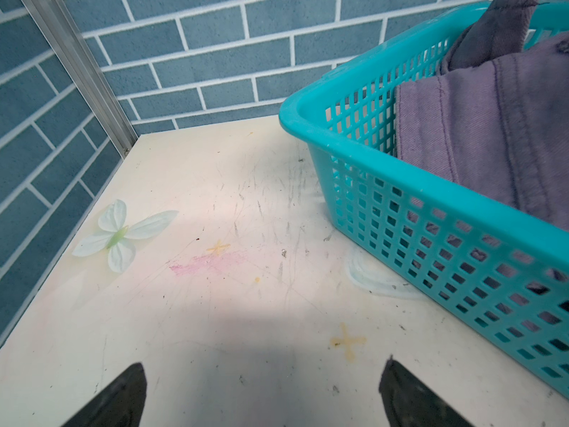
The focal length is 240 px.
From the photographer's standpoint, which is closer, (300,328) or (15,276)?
(300,328)

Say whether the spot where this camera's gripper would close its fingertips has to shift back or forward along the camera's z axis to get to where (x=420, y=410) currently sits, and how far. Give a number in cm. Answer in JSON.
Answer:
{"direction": "back", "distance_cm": 2.2}

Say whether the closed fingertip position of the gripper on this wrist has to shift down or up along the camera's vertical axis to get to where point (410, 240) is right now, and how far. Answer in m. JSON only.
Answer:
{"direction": "up", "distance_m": 0.038}

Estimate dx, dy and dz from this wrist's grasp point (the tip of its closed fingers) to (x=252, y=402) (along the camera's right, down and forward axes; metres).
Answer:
(-0.013, 0.058, 0.053)

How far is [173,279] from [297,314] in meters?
0.116

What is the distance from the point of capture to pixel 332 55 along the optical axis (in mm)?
362

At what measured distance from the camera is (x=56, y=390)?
0.156 m

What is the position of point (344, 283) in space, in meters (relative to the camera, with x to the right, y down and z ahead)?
(0.047, 0.052, 0.191)

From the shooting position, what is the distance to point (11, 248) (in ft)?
0.803

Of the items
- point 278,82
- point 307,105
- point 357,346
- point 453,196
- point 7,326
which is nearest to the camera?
point 453,196

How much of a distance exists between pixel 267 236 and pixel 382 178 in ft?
0.410

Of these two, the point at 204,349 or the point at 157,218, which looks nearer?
the point at 204,349

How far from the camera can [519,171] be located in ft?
0.577

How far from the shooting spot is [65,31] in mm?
316

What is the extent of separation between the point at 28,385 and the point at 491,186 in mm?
371

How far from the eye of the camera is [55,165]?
1.001 ft

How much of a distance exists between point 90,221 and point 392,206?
31.9cm

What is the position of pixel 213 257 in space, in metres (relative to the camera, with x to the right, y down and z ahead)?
(-0.067, 0.039, 0.218)

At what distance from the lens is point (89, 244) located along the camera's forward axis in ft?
0.798

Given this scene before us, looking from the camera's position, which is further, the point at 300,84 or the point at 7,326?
the point at 300,84

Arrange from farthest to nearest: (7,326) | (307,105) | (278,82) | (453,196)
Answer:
(278,82), (7,326), (307,105), (453,196)

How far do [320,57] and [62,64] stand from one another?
372 millimetres

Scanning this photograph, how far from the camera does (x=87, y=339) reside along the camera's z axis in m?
0.178

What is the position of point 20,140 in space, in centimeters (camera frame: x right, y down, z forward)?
(-31.8, -8.3, 26.5)

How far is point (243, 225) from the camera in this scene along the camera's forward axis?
0.240m

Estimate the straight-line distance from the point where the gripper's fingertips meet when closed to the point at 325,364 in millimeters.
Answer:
82

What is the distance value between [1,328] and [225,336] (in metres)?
0.267
